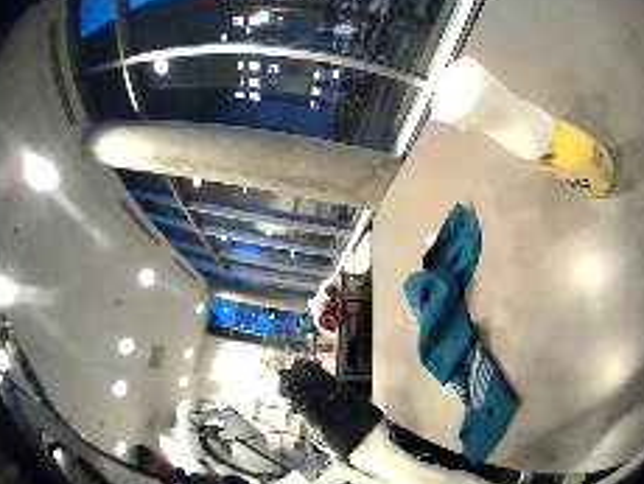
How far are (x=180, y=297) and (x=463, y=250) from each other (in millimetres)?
5905

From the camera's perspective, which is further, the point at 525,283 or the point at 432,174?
the point at 432,174

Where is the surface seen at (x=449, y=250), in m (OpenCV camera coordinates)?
(0.285, 0.024, 0.428)

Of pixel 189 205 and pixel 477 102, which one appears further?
pixel 189 205

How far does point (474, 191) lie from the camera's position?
379 mm

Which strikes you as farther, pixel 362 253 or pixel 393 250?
pixel 362 253

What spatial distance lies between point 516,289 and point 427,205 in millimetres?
385

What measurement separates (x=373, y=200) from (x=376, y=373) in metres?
1.535

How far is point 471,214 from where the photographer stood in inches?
14.92

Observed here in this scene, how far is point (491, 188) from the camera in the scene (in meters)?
0.328

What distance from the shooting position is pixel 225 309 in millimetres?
6158

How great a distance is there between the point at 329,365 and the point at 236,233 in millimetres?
3232

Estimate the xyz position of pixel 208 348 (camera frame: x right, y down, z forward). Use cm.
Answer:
(-329.1, 308.1, 546.2)

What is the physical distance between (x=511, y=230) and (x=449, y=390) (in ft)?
1.157

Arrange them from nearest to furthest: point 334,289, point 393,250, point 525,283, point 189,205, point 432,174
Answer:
1. point 525,283
2. point 432,174
3. point 393,250
4. point 334,289
5. point 189,205

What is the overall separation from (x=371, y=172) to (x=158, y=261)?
456.0 cm

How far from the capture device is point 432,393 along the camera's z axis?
0.402m

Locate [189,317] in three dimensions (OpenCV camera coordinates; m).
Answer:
(-3.517, 2.031, 5.030)

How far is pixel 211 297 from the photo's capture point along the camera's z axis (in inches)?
239.50

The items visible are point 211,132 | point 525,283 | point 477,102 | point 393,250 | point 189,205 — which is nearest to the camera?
point 477,102

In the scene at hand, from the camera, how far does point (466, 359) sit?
0.982 ft

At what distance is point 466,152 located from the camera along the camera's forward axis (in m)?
0.410

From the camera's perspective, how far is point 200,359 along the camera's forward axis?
5.185 m
